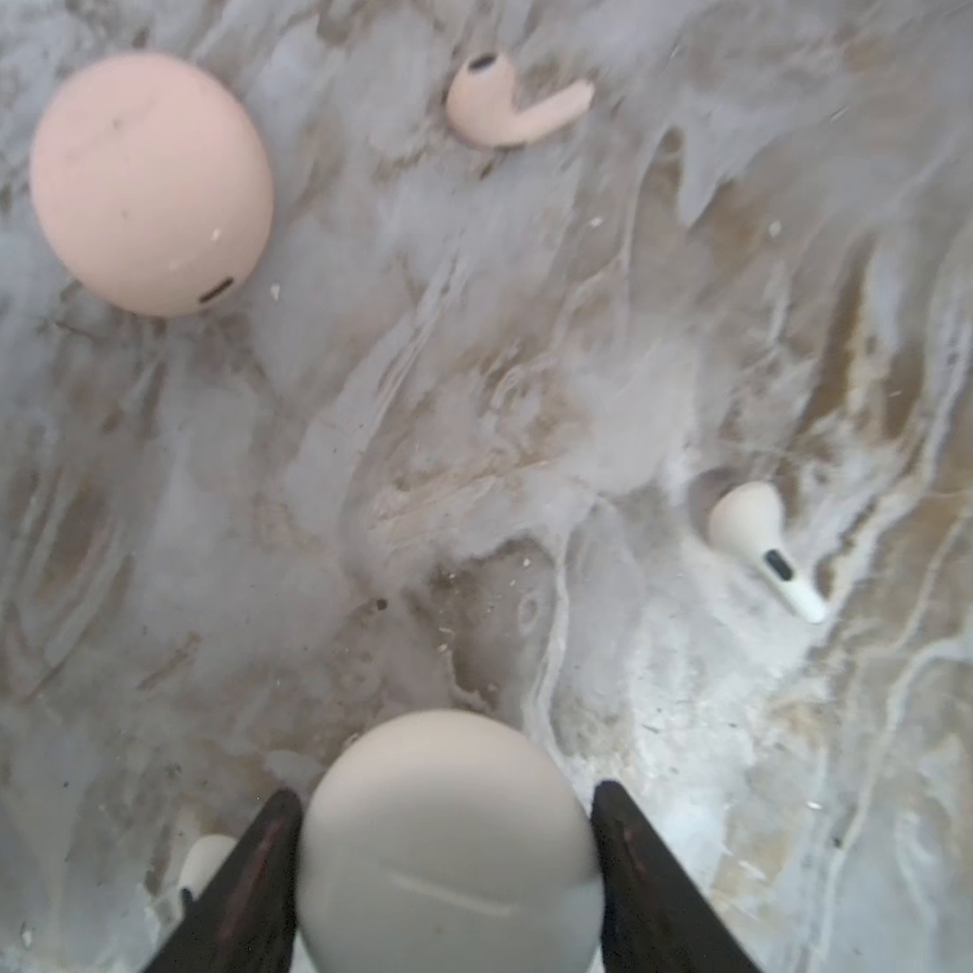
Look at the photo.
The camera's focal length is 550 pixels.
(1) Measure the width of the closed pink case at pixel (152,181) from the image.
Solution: Approximately 1.9in
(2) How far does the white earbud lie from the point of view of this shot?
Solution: Approximately 4.4in
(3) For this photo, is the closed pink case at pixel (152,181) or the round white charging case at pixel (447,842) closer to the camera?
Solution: The round white charging case
